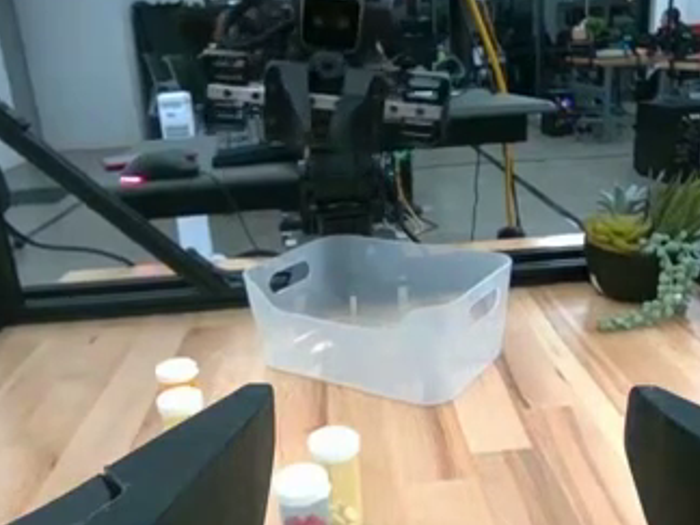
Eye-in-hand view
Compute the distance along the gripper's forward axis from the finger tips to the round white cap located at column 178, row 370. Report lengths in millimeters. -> 319
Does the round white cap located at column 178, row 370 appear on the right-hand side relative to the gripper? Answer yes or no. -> no
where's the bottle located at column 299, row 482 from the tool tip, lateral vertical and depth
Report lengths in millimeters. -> left 56, down 149 and forward 190
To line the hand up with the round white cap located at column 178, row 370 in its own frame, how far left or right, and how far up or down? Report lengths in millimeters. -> left 152 and down 155
